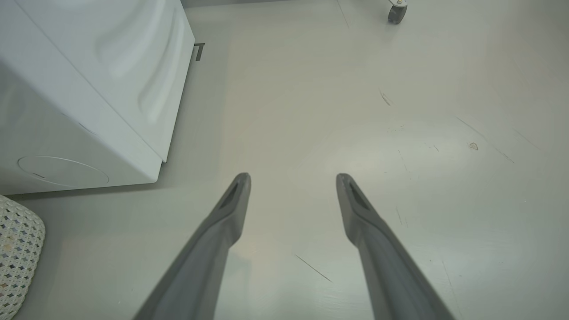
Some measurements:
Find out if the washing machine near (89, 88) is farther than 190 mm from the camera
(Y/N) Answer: Y.
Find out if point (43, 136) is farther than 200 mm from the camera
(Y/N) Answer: Y.
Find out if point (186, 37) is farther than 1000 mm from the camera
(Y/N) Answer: N.
